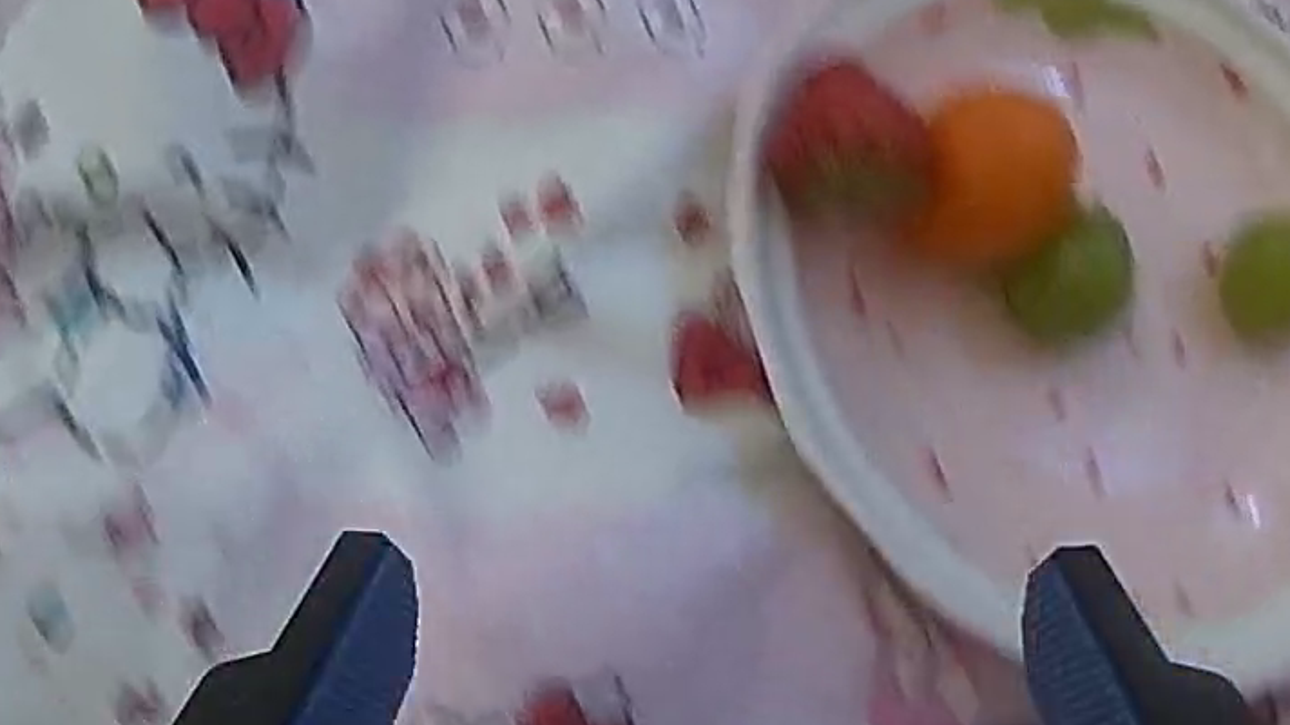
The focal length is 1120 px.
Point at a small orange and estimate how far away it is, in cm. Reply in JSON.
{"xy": [1004, 153], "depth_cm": 23.2}
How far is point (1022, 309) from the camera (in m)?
0.245
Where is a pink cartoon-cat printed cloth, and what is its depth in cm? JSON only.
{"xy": [140, 120], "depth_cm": 20.9}
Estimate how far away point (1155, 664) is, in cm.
9.1
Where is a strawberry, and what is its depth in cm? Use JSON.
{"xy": [845, 136], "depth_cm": 22.1}
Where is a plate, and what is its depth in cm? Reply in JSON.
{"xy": [1256, 497], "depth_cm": 25.2}
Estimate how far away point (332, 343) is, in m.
0.217
